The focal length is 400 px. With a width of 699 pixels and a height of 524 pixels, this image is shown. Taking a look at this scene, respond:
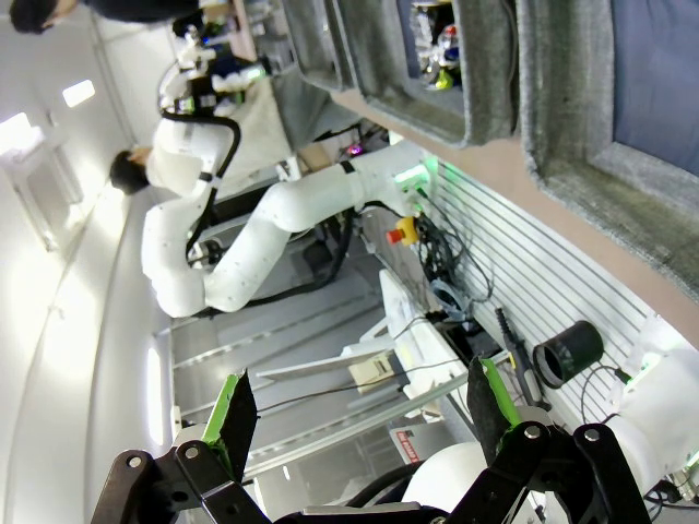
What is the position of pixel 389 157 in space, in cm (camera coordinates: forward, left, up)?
(93.6, -10.1, 27.7)

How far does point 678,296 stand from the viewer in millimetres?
254

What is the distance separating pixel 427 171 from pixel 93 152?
3675 mm

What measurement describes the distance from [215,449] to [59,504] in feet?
6.710

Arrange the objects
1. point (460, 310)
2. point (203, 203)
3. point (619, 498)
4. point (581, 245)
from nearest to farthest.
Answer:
point (619, 498) < point (581, 245) < point (203, 203) < point (460, 310)

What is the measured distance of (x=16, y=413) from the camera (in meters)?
1.296

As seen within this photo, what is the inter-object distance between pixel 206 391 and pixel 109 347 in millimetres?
1143

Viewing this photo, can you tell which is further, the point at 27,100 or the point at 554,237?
the point at 27,100

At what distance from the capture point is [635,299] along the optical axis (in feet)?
1.485

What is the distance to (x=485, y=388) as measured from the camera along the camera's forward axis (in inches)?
4.72

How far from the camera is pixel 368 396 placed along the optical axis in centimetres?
335.0

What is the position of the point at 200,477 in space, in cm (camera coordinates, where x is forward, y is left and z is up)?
(9.2, 4.0, -5.5)

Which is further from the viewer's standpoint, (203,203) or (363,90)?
(203,203)

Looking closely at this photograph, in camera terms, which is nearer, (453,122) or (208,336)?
(453,122)

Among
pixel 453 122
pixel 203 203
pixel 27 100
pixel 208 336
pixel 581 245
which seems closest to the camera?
pixel 581 245

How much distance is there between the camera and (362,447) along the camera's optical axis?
276.3 centimetres

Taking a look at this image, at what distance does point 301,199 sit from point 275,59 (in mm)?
1615

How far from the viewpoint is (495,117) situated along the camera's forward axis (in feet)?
1.177

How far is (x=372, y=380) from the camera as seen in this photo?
261.4 centimetres

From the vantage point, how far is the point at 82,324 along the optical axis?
222.6 cm

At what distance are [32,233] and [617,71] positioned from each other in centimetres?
279.2

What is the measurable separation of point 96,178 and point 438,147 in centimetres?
370.7

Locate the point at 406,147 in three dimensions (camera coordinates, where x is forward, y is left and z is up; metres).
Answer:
(0.944, -0.146, 0.306)
